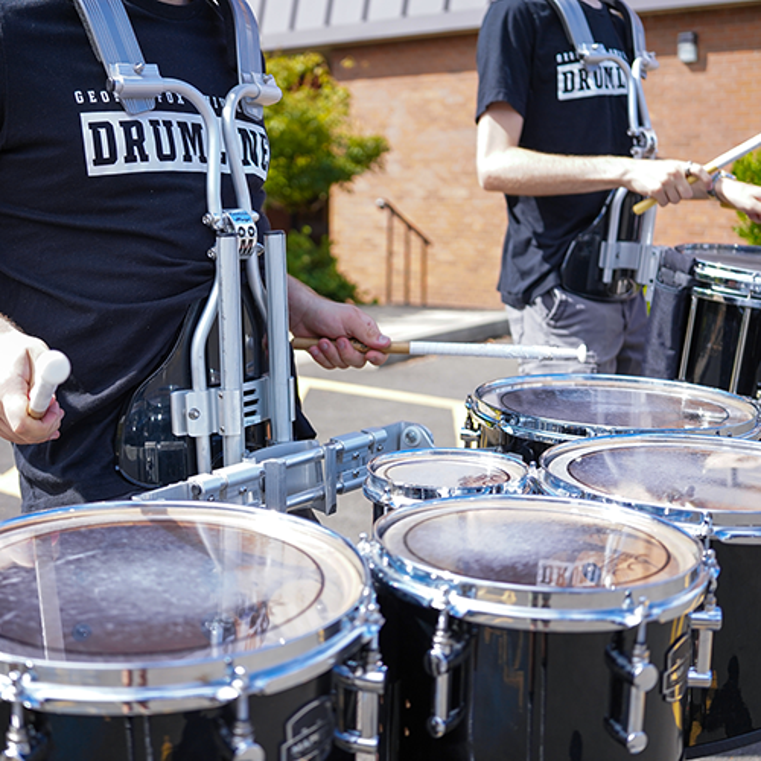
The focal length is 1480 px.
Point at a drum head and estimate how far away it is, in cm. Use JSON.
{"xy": [539, 560], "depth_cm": 130.2}
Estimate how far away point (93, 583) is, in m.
1.234
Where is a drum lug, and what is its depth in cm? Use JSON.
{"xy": [636, 691], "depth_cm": 123.2}
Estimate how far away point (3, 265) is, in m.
1.492
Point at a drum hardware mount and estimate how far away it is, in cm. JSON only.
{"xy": [297, 471], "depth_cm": 151.0}
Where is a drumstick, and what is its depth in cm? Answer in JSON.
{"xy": [460, 350], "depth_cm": 166.6}
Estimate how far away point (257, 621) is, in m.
1.183
